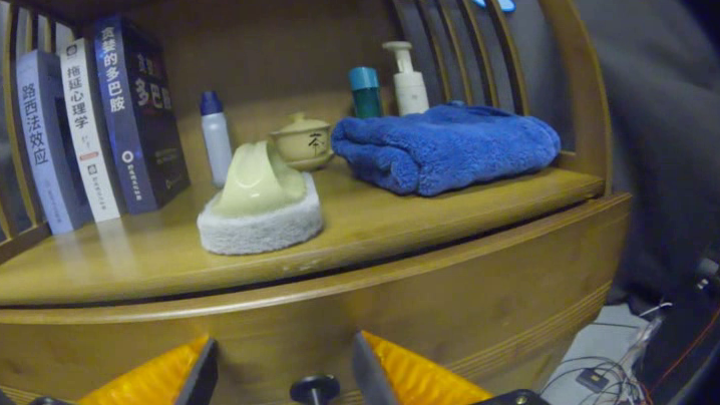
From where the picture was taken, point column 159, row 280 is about 0.140 m away.
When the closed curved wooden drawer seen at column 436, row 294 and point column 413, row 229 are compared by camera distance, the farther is point column 413, row 229.
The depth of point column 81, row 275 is 0.144 m.
